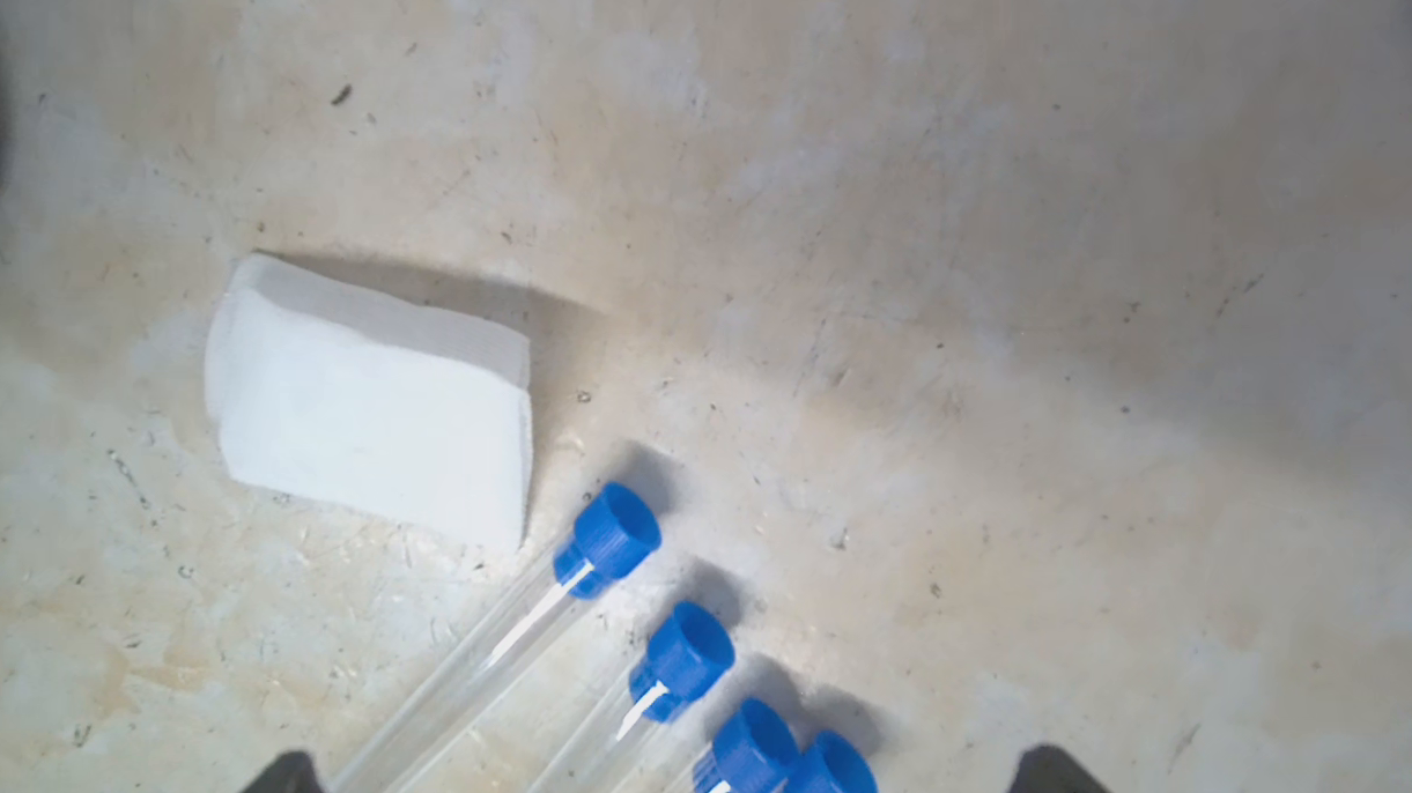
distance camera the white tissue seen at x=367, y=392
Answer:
0.174 m
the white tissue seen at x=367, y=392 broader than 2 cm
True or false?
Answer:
True
